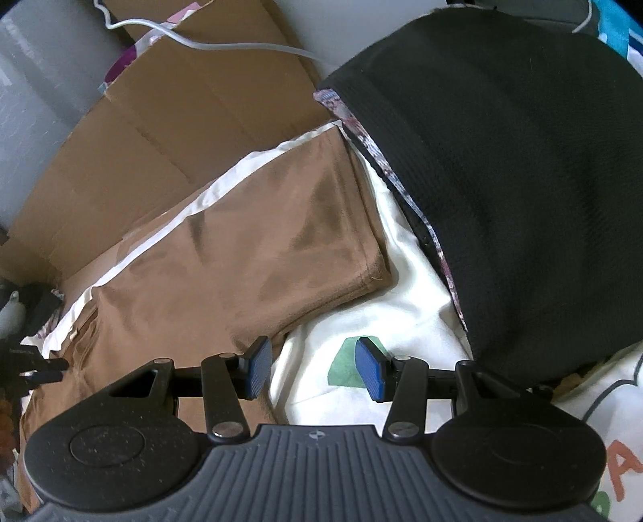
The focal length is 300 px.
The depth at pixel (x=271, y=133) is 364 mm.
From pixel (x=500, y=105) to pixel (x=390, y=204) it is 126 mm.
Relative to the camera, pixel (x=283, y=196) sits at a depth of 269 mm.
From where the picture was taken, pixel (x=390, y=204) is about 227 mm away.
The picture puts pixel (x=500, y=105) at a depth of 109 mm.
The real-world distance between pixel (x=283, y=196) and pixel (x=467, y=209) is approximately 189 mm.
